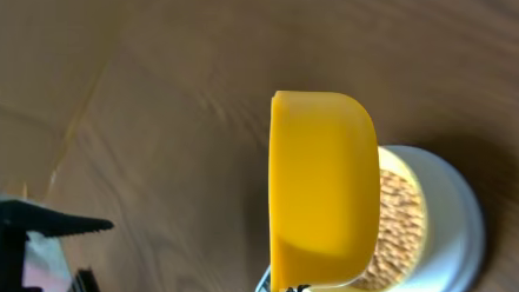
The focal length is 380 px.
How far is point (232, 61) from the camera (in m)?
0.546
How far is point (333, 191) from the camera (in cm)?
10.1
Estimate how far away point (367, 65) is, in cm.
39.3
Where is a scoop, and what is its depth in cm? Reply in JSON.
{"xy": [324, 176], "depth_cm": 10.1}
